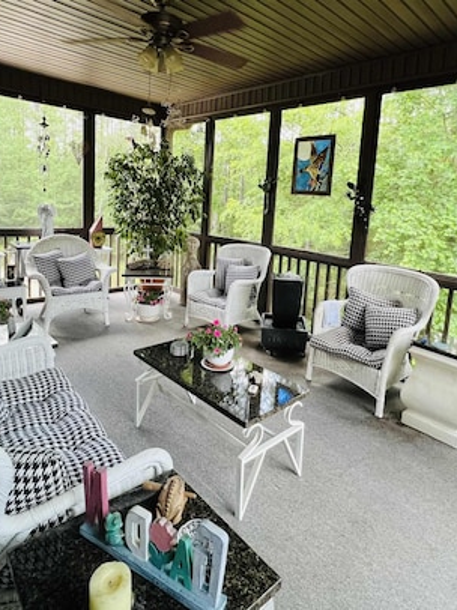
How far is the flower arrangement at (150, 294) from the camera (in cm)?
525.4
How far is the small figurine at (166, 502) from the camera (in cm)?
138.3
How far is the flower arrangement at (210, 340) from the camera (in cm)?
269.5
